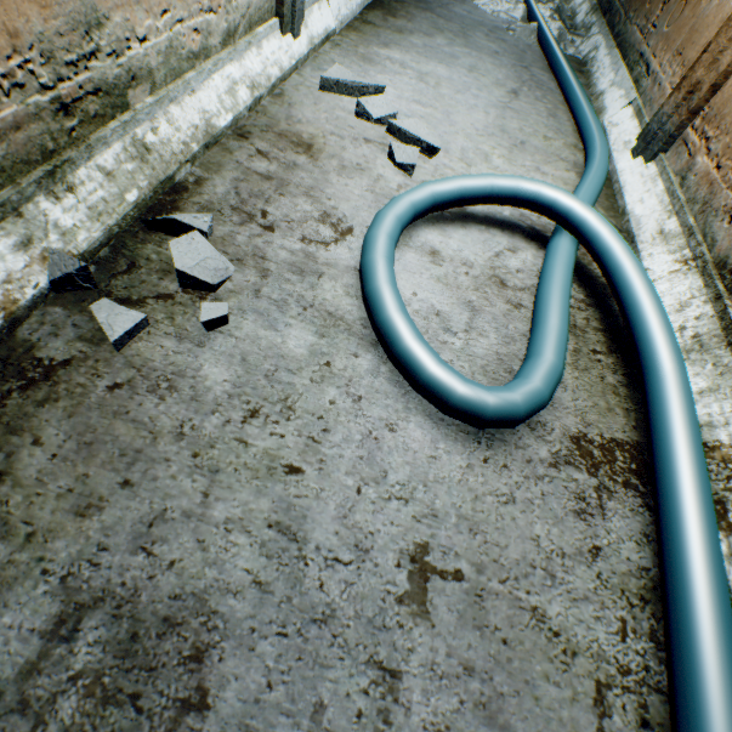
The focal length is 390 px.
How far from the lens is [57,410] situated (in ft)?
2.34

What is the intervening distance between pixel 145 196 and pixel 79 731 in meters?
1.09

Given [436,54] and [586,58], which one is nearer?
[436,54]

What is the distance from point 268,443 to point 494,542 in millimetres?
479

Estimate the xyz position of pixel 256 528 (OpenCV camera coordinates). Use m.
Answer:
(-0.19, 0.29, 0.68)

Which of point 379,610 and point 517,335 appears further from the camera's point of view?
point 517,335

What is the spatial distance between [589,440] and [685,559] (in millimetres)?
290

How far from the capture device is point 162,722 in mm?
525

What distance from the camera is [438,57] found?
222 centimetres

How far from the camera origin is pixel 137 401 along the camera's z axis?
76 cm

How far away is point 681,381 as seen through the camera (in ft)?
3.03

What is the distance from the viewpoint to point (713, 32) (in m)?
1.58

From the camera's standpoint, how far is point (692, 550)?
0.72 meters

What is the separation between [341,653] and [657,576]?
648mm

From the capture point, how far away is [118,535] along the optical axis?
0.63 metres

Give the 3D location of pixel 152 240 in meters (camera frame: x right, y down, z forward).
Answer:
(-0.56, -0.33, 0.99)

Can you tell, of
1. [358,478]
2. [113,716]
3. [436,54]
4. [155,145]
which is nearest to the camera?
[113,716]

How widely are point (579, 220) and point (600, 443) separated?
704mm

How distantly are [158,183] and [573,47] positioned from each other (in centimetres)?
336

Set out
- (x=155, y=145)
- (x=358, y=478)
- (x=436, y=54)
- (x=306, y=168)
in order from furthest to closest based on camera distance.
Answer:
1. (x=436, y=54)
2. (x=306, y=168)
3. (x=155, y=145)
4. (x=358, y=478)

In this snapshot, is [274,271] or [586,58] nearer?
[274,271]

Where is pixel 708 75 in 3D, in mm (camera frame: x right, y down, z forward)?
(1267, -1076, 1459)

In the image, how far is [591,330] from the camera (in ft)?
3.85
